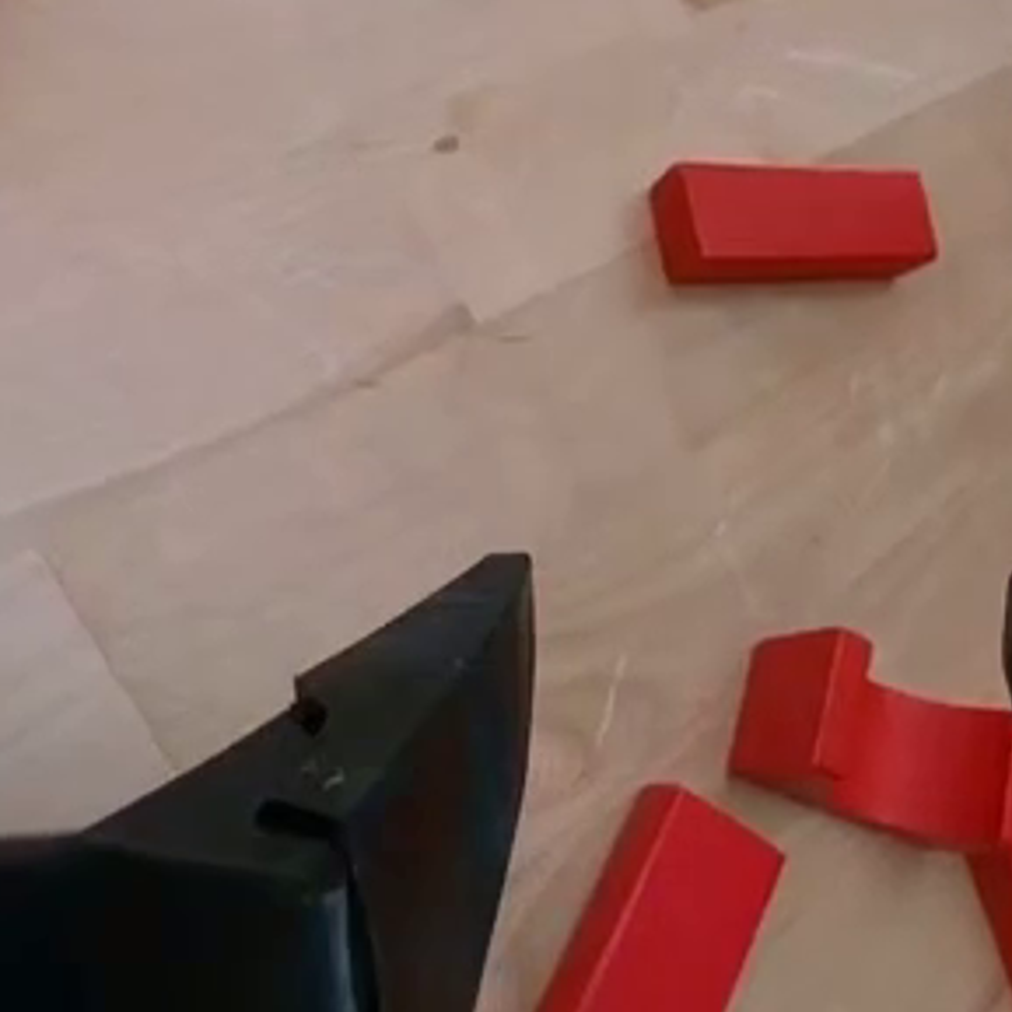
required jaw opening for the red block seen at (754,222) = 2.7 centimeters
